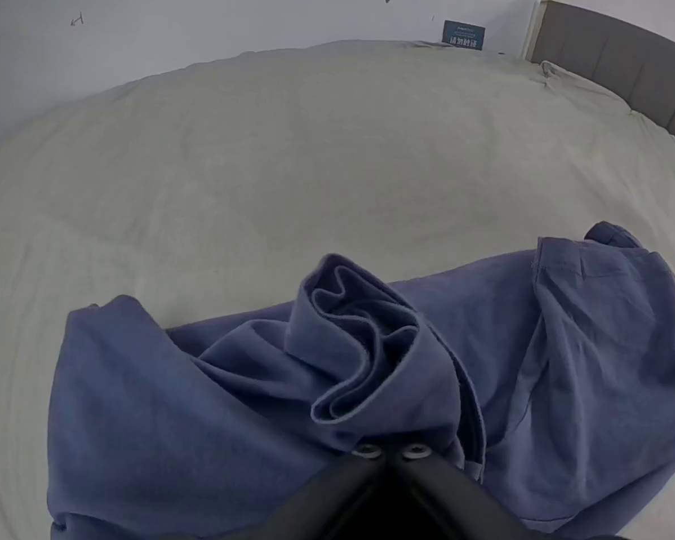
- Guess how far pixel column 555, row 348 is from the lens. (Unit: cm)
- roughly 11.9 centimeters
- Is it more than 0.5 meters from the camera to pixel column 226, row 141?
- nope
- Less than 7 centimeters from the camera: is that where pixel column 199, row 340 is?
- nope
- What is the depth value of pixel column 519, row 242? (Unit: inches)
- roughly 8.7 inches
